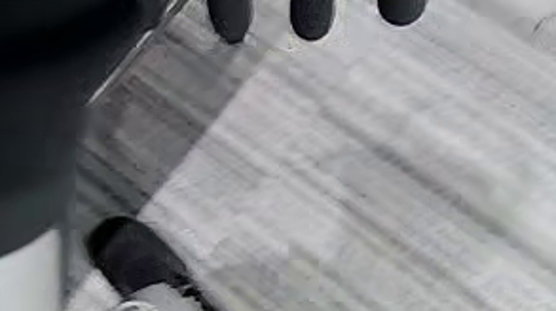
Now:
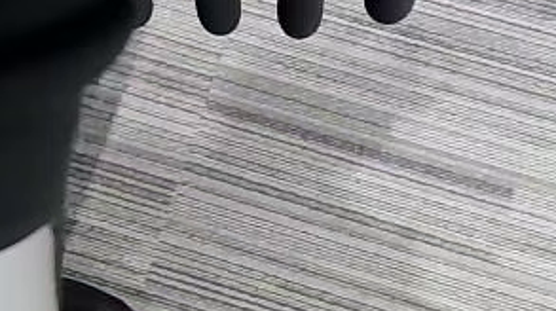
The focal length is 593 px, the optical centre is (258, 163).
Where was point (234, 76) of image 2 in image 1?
[353, 95]
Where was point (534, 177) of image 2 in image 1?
out of view
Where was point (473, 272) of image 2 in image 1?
out of view
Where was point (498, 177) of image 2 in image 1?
out of view
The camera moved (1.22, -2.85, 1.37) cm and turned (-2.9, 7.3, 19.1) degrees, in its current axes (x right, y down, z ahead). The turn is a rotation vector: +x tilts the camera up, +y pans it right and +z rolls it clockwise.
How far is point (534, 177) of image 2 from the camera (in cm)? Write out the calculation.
Same point in image 1: out of view, so can't triangulate
Depth ≈ 58.1 cm
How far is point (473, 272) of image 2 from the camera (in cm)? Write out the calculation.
Same point in image 1: out of view, so can't triangulate
Depth ≈ 56.1 cm
